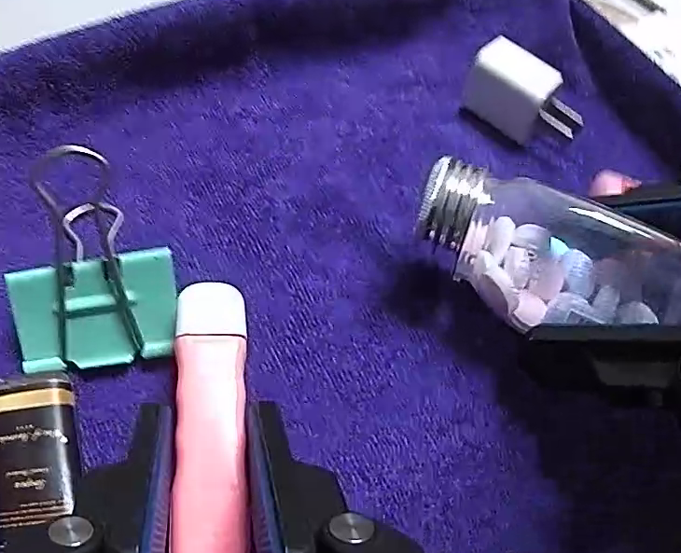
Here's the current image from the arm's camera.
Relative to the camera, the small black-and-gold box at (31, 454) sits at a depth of 4 inches.
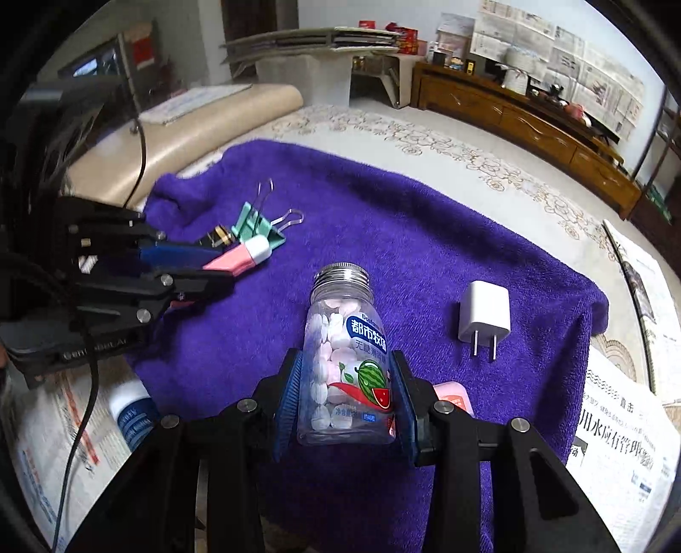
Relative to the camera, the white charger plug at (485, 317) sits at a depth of 5 inches.
